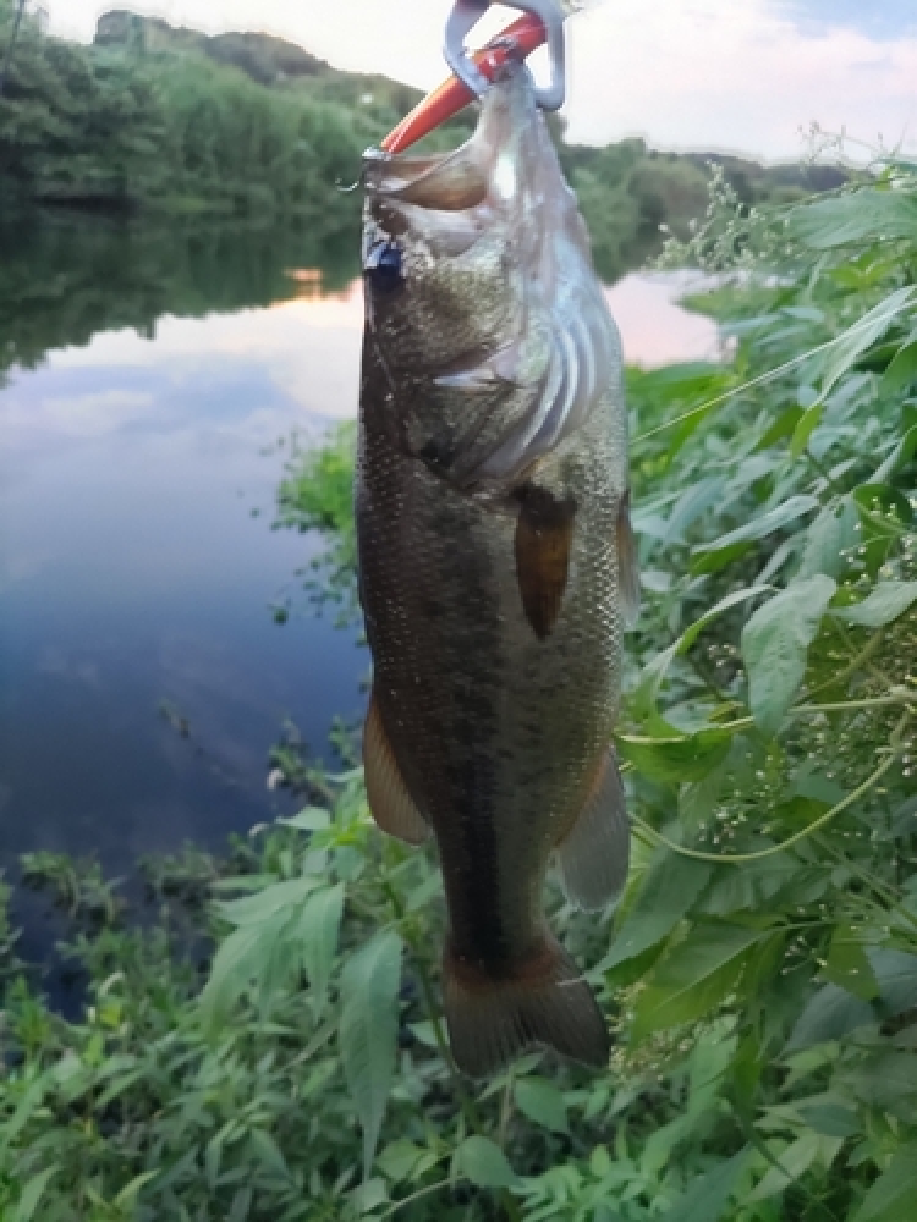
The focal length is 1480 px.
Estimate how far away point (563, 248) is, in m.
0.496
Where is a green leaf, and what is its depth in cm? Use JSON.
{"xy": [370, 1032], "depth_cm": 66.3}
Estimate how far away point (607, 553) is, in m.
0.513
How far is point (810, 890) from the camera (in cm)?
56.2
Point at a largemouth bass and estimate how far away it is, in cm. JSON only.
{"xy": [495, 565], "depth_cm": 49.8}
